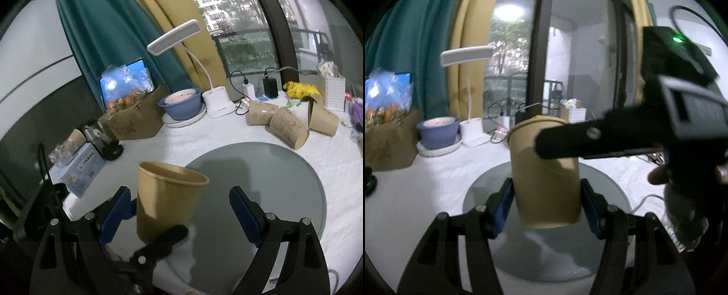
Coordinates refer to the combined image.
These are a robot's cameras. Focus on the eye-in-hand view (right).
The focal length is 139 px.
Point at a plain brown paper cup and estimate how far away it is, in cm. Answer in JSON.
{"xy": [544, 172], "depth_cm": 9.4}
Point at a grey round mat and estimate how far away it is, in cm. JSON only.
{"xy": [603, 181], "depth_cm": 30.1}
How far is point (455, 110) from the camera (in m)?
0.43
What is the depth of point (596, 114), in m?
1.08
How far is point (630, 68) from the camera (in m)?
1.07
